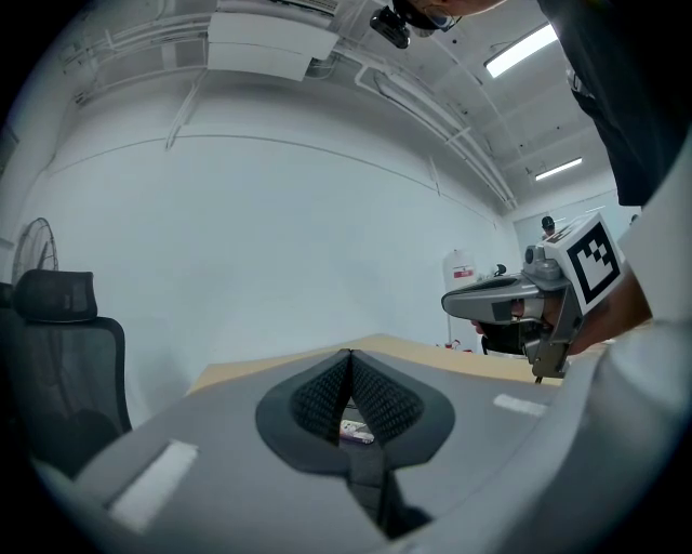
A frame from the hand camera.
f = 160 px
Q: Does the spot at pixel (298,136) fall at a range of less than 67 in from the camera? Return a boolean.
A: true
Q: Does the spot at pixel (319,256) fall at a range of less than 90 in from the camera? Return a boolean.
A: true
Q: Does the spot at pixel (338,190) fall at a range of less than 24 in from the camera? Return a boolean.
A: false
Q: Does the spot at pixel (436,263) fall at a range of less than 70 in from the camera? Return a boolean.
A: true
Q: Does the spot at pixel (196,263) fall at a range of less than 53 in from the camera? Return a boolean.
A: true
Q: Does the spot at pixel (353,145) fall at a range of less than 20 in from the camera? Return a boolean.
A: false
